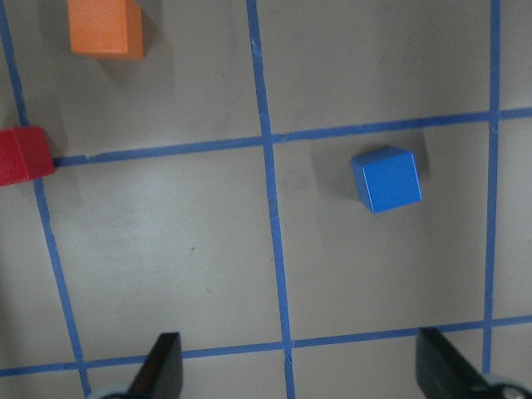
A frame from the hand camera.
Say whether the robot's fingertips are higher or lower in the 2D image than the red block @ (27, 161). Lower.
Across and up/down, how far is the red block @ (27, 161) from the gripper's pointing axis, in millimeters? 238 mm left, 70 mm up.
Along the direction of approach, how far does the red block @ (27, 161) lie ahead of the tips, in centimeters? 21.0 cm.
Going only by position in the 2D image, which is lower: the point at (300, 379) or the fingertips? The point at (300, 379).
